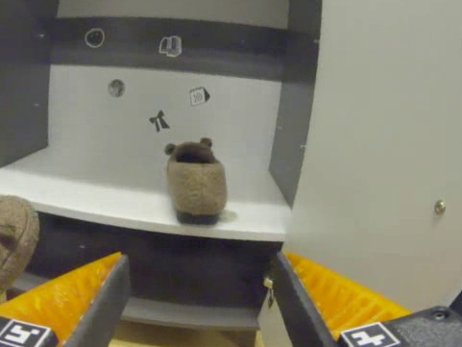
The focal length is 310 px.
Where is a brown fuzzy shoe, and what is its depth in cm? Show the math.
Pixel: (193, 167)
Edges: (169, 188), (224, 177)
Span in the image = √((224 - 169)² + (188 - 177)²) = 56 px
Real span ≈ 6.9 cm
Depth = focal length · real span / span in the image = 310 · 6.9 / 56 = 38.2 cm
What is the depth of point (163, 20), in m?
0.588
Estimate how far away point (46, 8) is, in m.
0.540
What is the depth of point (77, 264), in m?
0.494
